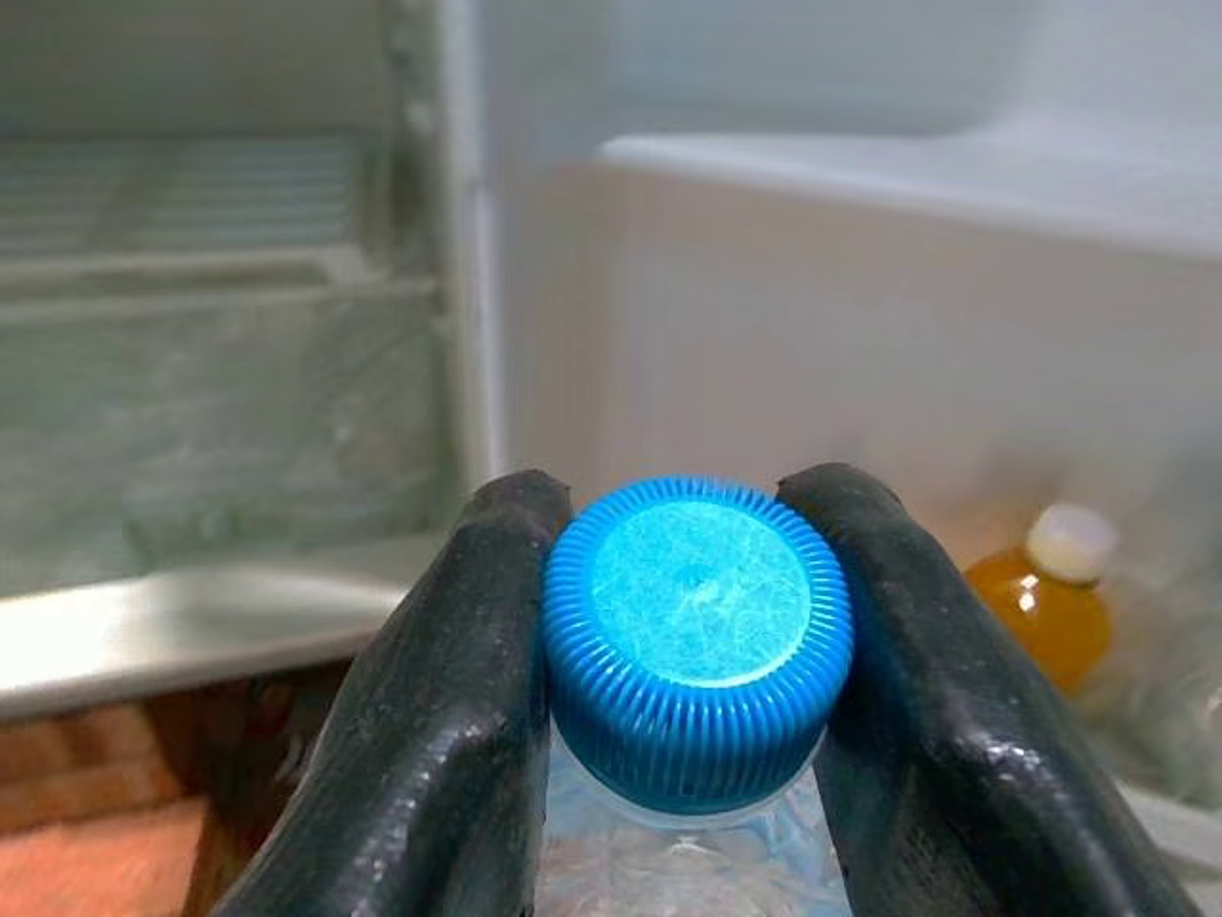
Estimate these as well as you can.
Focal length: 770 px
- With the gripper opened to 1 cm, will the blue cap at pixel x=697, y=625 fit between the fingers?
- no
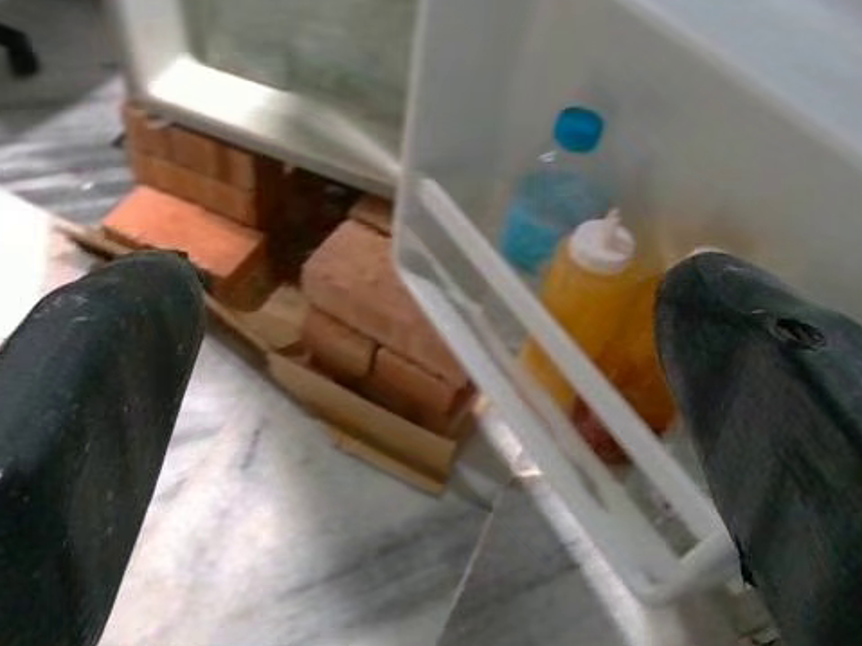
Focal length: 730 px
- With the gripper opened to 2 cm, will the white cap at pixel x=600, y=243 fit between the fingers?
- no
